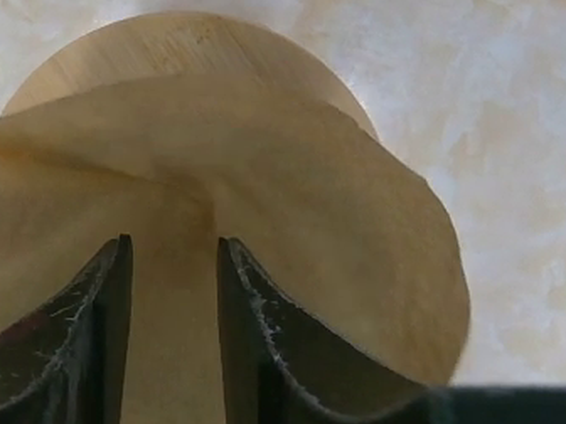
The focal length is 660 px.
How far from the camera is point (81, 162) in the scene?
5.43 inches

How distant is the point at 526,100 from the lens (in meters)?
0.338

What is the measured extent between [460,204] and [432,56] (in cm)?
7.8

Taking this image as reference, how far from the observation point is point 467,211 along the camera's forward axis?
0.355 m

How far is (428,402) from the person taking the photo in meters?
0.037

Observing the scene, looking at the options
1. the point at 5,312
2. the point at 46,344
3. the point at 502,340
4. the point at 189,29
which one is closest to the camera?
the point at 46,344

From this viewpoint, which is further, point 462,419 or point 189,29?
point 189,29

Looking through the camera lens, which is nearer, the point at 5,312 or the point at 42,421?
the point at 42,421

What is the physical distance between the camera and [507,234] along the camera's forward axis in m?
0.361

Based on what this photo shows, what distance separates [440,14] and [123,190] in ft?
0.720

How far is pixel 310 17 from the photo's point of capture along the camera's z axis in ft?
1.026

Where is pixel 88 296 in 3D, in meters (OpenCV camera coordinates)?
(-0.031, 0.013, 0.102)

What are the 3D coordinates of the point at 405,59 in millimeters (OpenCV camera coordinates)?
(58, -74, 325)

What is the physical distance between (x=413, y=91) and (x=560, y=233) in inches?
4.33

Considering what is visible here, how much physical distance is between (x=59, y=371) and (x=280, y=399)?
0.028 metres

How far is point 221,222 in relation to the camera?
166mm

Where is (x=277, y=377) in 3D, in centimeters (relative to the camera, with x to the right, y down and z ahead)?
(-0.1, 1.9, 7.8)

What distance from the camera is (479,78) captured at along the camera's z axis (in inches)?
13.06

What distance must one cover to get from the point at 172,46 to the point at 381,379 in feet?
0.375

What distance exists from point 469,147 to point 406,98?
4.1 centimetres

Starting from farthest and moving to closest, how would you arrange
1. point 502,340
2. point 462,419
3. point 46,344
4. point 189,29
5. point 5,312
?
point 502,340 > point 189,29 > point 5,312 > point 46,344 > point 462,419

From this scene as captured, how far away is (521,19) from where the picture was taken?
32.4cm

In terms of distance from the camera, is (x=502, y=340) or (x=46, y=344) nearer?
(x=46, y=344)
